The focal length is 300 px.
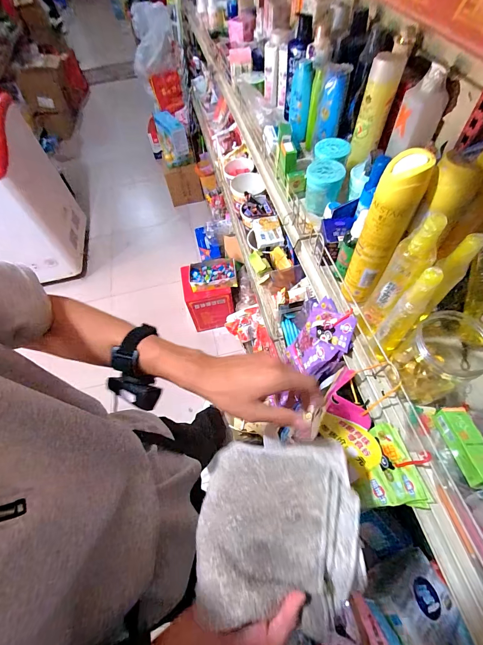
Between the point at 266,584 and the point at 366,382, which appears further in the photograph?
the point at 366,382

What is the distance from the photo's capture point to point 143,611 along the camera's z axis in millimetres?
343

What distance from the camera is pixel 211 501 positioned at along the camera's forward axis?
1.159 feet

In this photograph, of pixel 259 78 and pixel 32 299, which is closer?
pixel 32 299

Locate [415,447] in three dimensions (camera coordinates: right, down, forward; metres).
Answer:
(0.230, 0.165, 0.392)

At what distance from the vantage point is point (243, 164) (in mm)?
1310

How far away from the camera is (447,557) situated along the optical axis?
0.353 m

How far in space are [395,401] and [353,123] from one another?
0.608 metres

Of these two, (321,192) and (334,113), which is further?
(334,113)

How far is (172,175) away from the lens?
2.165 metres

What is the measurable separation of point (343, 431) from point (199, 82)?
2159 millimetres

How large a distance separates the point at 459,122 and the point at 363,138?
17.1 cm

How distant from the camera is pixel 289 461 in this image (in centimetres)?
37.5

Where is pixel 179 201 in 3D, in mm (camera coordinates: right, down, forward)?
(-482, -937, 2294)

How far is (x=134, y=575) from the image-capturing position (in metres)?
0.352

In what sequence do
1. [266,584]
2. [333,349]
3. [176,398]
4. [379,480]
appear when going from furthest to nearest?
[176,398], [333,349], [379,480], [266,584]

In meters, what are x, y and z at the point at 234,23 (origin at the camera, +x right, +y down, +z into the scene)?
(-0.029, -1.183, 1.175)

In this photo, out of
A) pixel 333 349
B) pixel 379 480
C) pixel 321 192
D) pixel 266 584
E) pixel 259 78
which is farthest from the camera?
pixel 259 78

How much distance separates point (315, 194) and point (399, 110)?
222 mm

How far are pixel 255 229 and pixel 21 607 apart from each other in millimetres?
1002

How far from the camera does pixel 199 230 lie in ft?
5.531

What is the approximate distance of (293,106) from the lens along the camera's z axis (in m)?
0.748

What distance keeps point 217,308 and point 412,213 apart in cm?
124.2
